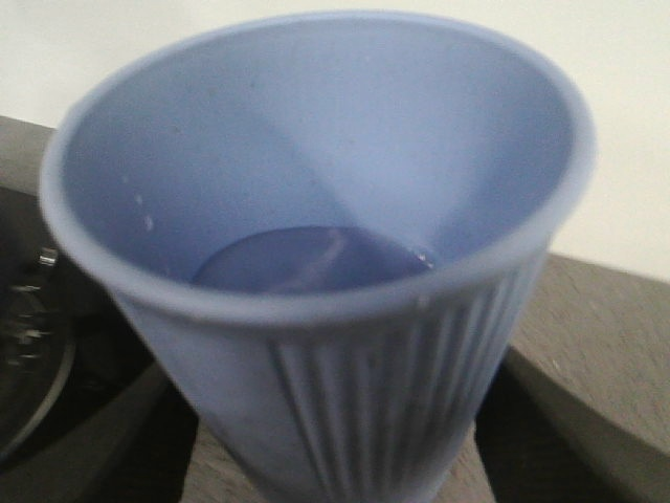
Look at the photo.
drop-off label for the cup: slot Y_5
Where along the depth axis is the surface at 334,487, counting from the camera? Tell me briefly. Answer: Roughly 0.091 m.
Estimate how far from the lens the surface at 9,283 is. Tell me briefly. Answer: Maybe 0.268 m.
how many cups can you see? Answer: Just one.
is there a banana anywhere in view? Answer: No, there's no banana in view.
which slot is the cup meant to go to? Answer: Slot Y_5
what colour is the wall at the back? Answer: The wall is off-white.
